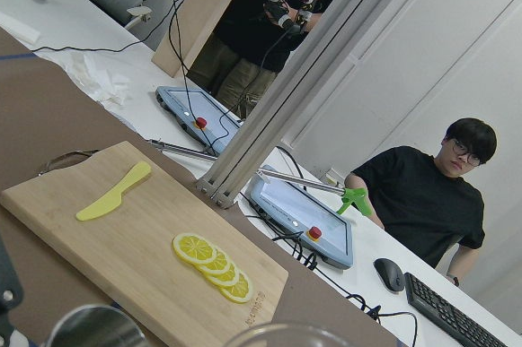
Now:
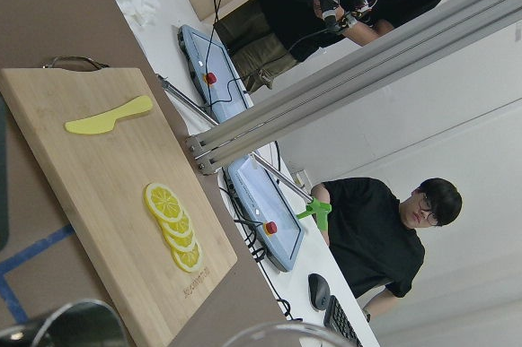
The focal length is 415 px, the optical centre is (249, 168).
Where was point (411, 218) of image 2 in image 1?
[451, 168]
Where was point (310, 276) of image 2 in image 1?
[375, 263]
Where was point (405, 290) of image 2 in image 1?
[480, 239]
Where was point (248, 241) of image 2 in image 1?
[296, 253]
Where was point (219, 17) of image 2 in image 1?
[188, 66]
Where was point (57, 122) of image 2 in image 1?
[68, 216]
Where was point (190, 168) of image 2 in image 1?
[209, 208]
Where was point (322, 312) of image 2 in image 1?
[403, 292]
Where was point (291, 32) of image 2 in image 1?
[258, 50]
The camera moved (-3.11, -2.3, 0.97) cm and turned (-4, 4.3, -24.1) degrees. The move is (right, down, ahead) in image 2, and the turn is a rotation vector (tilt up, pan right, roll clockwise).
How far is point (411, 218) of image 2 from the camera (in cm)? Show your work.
Match in image 1: (451, 168)
Lens distortion: small
With the camera's turn undone = (451, 168) rotated by (4, -4.3, 24.1) degrees = (403, 214)
Shift in x = 403 - 411 = -8 px, too small to triangulate
Estimated depth ~ 182.1 cm
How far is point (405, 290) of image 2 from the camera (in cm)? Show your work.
Match in image 1: (480, 239)
Lens distortion: small
With the camera's turn undone = (480, 239) rotated by (4, -4.3, 24.1) degrees = (398, 286)
Shift in x = 398 - 405 = -7 px, too small to triangulate
Estimated depth ~ 194.3 cm
